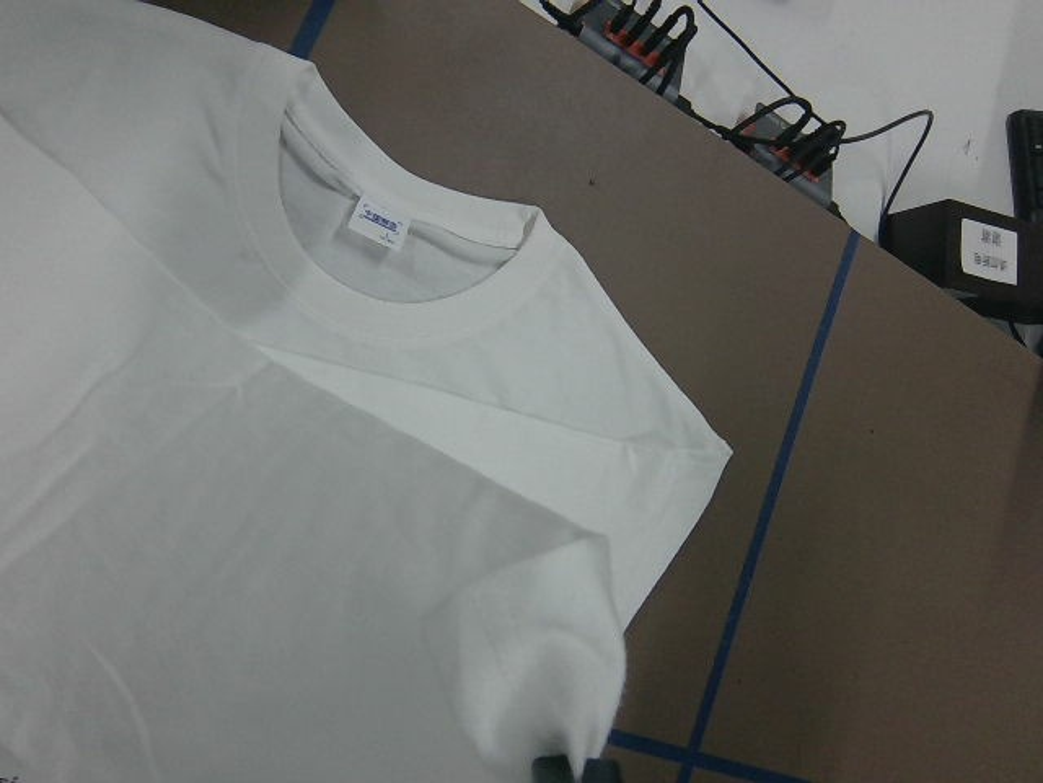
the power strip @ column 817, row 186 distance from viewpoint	25.3 inches
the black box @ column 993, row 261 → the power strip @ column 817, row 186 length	7.8 inches
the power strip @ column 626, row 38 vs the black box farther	The black box
